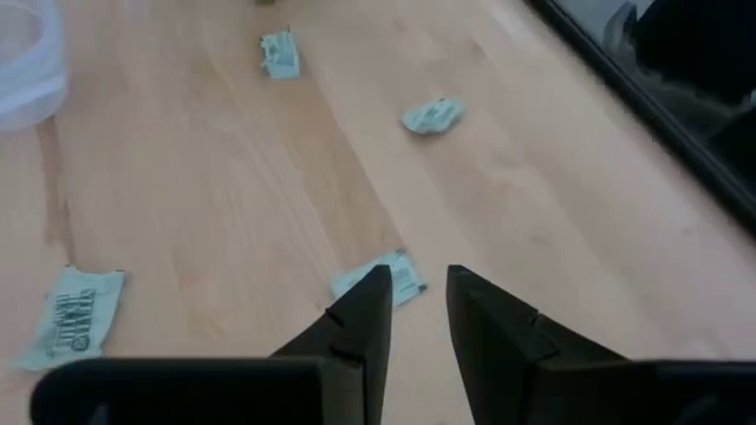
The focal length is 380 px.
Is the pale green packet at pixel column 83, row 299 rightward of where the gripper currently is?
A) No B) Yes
A
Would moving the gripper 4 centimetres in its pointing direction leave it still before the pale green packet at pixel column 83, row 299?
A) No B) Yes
B
